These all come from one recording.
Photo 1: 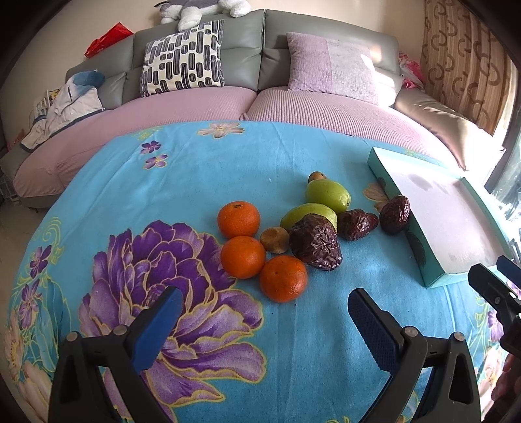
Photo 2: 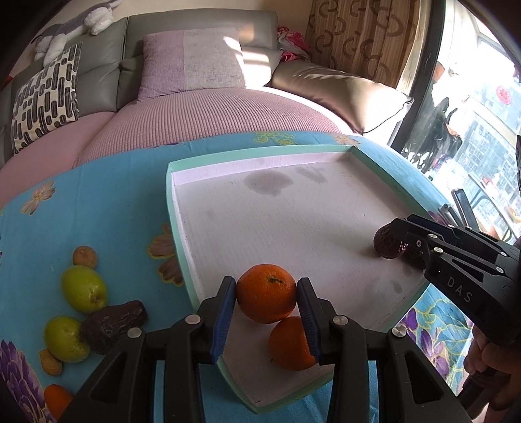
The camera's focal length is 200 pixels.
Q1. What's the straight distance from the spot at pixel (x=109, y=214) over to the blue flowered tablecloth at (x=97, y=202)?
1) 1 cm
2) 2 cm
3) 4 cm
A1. 3) 4 cm

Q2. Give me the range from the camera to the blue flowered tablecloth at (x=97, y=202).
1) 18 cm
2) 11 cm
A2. 1) 18 cm

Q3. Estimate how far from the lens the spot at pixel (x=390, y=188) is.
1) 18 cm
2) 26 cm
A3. 2) 26 cm

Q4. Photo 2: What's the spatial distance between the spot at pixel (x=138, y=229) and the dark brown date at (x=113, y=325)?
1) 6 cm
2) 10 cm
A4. 2) 10 cm

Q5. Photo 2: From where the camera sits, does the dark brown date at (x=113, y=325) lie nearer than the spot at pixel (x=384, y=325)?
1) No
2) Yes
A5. 2) Yes

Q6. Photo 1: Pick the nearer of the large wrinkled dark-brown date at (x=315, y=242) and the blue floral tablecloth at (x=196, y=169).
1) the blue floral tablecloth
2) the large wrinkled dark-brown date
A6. 2) the large wrinkled dark-brown date

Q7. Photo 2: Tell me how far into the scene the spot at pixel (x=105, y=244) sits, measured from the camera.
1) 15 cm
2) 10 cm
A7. 1) 15 cm

